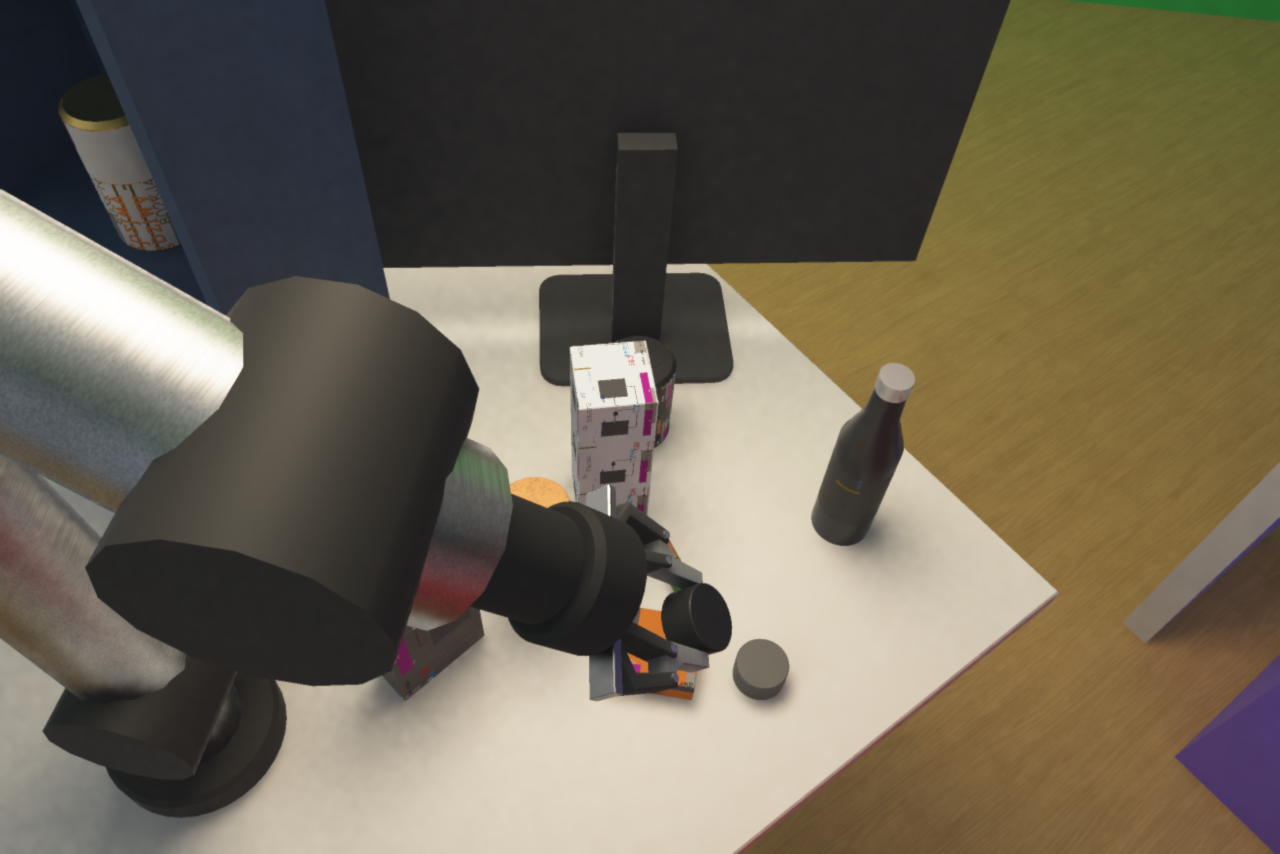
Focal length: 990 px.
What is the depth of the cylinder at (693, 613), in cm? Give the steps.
True span ~ 3.6 cm
Opposite edges: (685, 588), (706, 652)
Apparent span = sqrt((706 - 685)**2 + (652 - 588)**2) = 67 px
Depth = focal length * true span / apparent span = 990 * 3.6 / 67 = 53.2 cm
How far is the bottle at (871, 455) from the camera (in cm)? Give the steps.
True span ~ 5.7 cm
Opposite edges: (836, 441), (896, 466)
Apparent span = sqrt((896 - 836)**2 + (466 - 441)**2) = 65 px
Depth = focal length * true span / apparent span = 990 * 5.7 / 65 = 86.8 cm
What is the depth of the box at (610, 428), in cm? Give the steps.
True span ~ 7.4 cm
Opposite edges: (571, 428), (655, 428)
Apparent span = 655 - 571 = 84 px
Depth = focal length * true span / apparent span = 990 * 7.4 / 84 = 87.2 cm
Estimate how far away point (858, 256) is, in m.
1.088
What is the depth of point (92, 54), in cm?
84.1
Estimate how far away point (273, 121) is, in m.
0.663
